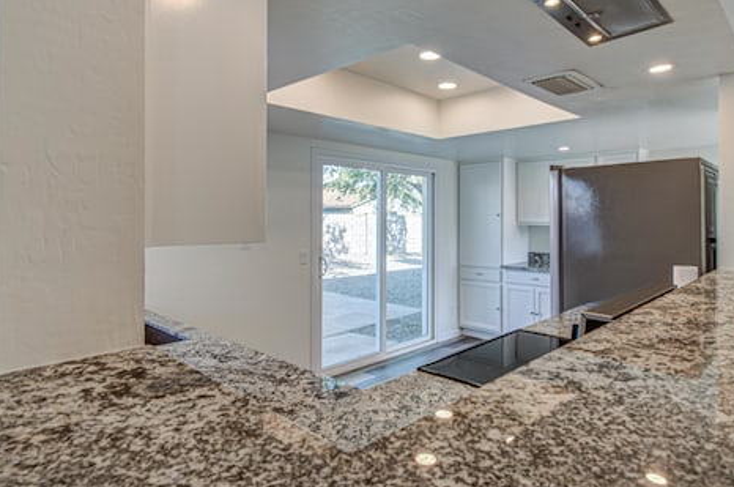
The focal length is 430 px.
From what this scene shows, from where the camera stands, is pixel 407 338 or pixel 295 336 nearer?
pixel 295 336

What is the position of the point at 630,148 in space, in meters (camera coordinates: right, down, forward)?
(2.49, -0.90, 3.97)

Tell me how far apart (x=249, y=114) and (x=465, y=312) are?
448 cm

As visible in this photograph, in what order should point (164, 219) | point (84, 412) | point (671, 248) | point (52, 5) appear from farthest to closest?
1. point (671, 248)
2. point (164, 219)
3. point (52, 5)
4. point (84, 412)

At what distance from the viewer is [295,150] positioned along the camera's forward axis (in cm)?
352

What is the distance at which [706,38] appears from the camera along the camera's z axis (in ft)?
5.20

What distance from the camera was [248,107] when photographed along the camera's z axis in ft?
3.42

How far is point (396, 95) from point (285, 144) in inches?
38.1

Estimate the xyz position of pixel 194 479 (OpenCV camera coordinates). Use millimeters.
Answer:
(-168, 229, 434)

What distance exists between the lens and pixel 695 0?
1311mm

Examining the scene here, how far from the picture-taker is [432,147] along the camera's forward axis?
405cm

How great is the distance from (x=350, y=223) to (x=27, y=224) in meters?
3.38

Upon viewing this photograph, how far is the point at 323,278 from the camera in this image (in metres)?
3.83

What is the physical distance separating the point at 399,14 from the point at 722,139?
5.71 feet

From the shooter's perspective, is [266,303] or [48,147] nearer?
[48,147]

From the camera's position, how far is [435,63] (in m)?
2.73

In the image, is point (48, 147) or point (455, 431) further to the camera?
point (48, 147)

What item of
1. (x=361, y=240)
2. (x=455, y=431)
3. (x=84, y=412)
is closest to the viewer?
(x=455, y=431)

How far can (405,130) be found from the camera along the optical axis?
3.32 meters

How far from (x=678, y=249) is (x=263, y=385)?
2.16 m

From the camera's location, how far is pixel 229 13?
101 cm

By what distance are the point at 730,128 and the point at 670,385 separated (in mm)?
2021

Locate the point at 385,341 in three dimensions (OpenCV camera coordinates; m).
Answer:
(0.18, 0.97, 4.38)
